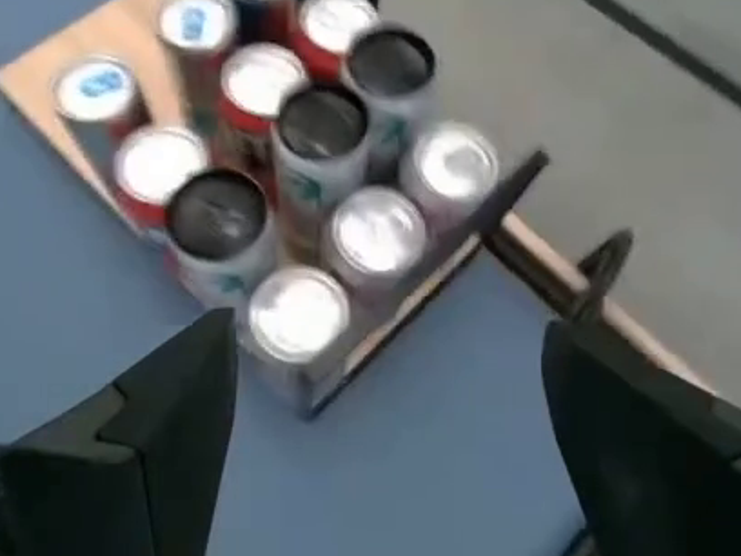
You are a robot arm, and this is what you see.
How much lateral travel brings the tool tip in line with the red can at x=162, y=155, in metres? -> Left by 0.122 m
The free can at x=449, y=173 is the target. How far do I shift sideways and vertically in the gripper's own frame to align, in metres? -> Right by 0.057 m, down by 0.031 m
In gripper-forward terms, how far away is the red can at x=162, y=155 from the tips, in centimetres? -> 26.8 cm
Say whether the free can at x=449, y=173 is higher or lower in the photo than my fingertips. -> Higher
